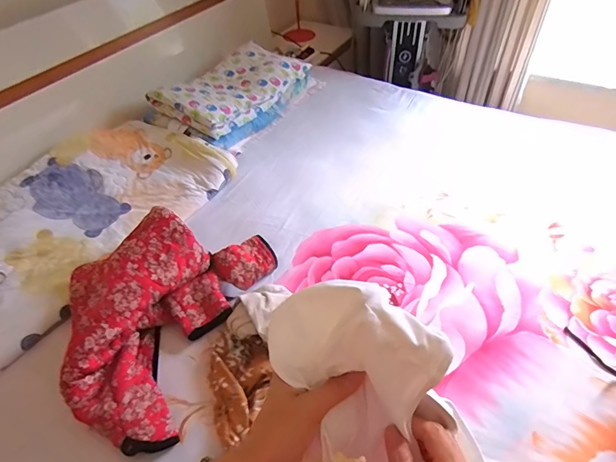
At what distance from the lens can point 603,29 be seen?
1.772 m

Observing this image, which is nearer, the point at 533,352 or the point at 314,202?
the point at 533,352

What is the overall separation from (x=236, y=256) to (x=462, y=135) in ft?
3.206

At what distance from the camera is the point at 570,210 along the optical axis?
1192 mm

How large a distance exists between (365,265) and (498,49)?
145.5 centimetres

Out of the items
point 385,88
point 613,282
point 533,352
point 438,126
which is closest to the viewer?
point 533,352

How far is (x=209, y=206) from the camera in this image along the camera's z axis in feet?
4.032

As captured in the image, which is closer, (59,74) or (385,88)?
(59,74)

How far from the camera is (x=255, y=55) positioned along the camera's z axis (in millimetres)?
1644

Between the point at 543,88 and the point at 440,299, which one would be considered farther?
the point at 543,88

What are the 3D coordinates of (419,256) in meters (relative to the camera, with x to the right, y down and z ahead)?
(0.296, 0.067, 1.076)

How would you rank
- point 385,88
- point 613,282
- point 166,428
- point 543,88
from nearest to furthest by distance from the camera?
point 166,428
point 613,282
point 385,88
point 543,88

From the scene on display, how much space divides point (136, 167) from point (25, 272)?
442mm

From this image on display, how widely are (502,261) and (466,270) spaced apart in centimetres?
9.9

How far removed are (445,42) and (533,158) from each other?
2.764 ft

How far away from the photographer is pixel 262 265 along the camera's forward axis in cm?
102.9

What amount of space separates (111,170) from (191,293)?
564mm

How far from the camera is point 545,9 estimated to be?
1.736m

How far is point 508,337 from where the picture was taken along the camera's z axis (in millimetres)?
906

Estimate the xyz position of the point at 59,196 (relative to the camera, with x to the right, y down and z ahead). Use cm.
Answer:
(-72.0, -10.0, 117.1)

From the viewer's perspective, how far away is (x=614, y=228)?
3.706ft

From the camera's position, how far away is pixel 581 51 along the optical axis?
1.829 metres

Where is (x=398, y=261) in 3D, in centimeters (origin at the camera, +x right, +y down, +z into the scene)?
(23.8, 7.9, 106.3)
